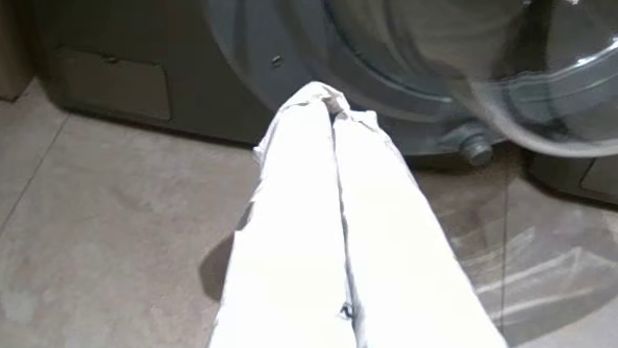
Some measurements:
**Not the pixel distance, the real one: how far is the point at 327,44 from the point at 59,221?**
roughly 62.7 cm

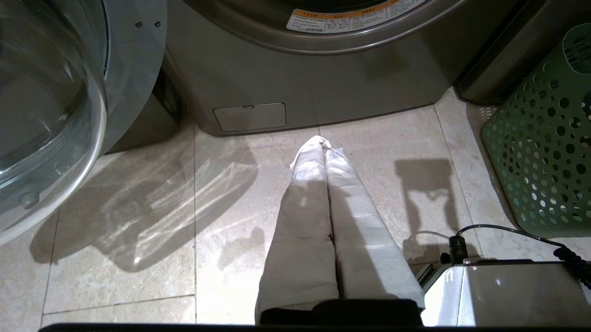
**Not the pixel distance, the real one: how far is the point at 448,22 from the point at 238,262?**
roughly 66.5 cm

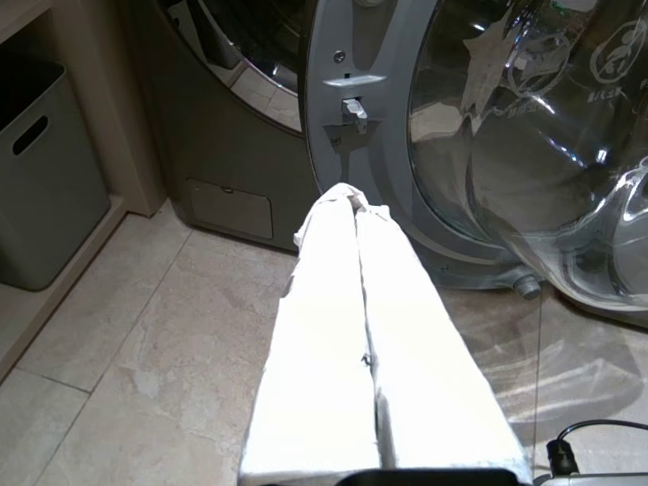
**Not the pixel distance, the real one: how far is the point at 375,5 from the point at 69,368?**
roughly 81.9 cm

